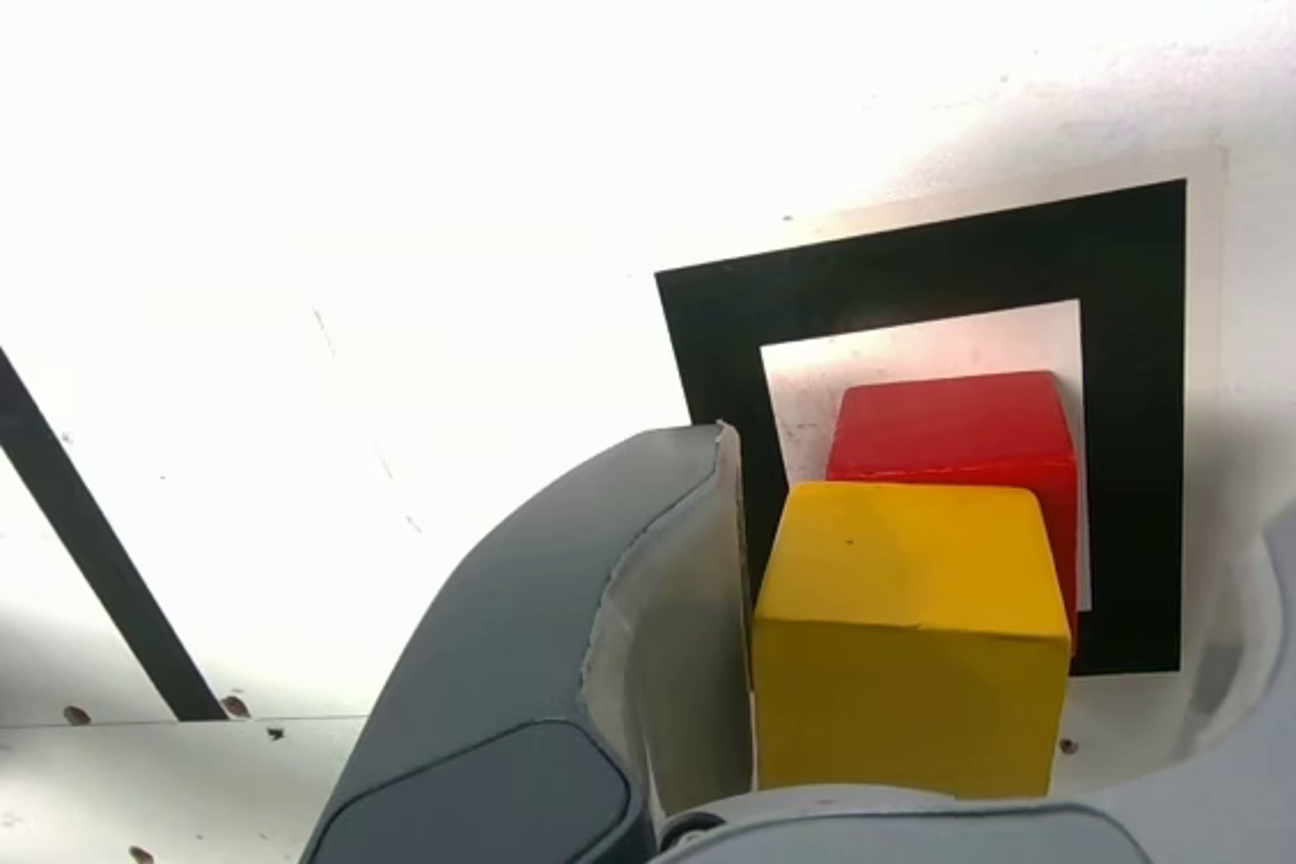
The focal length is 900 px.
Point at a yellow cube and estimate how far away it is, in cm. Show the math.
Pixel: (907, 631)
Opposite edges: (753, 632), (1069, 645)
Span in pixels = √((1069 - 753)² + (645 - 632)²) = 316 px
Physical span ≈ 4.1 cm
Depth = focal length × physical span / span in pixels = 900 × 4.1 / 316 = 11.7 cm
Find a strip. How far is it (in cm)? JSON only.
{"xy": [92, 539], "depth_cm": 24.8}
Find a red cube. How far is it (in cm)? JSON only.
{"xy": [955, 429], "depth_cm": 15.6}
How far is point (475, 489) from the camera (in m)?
0.213
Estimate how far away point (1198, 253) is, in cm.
15.7
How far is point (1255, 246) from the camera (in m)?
0.155
